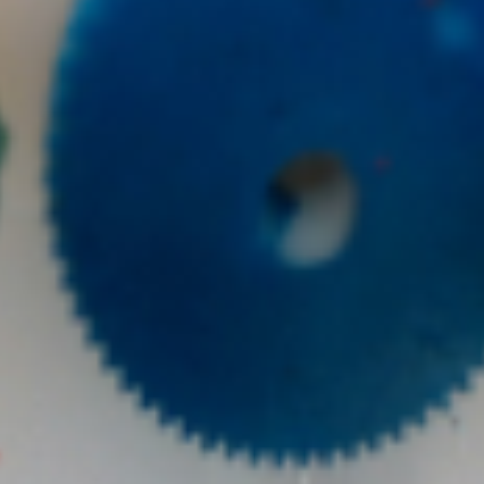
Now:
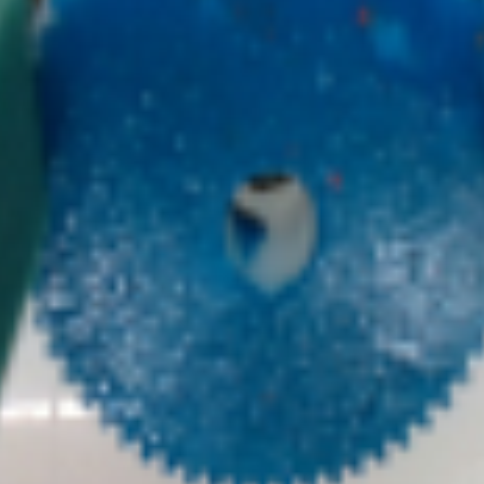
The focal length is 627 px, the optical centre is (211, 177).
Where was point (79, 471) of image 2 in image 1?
out of view
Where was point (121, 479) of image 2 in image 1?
out of view
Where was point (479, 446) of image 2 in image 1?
out of view
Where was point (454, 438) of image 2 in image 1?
out of view
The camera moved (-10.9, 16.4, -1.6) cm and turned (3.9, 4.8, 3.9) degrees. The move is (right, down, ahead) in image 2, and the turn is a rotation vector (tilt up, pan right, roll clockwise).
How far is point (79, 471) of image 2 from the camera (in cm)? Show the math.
Match in image 1: out of view, so can't triangulate
Depth ≈ 42.8 cm
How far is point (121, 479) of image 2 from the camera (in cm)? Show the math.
Match in image 1: out of view, so can't triangulate
Depth ≈ 43.1 cm
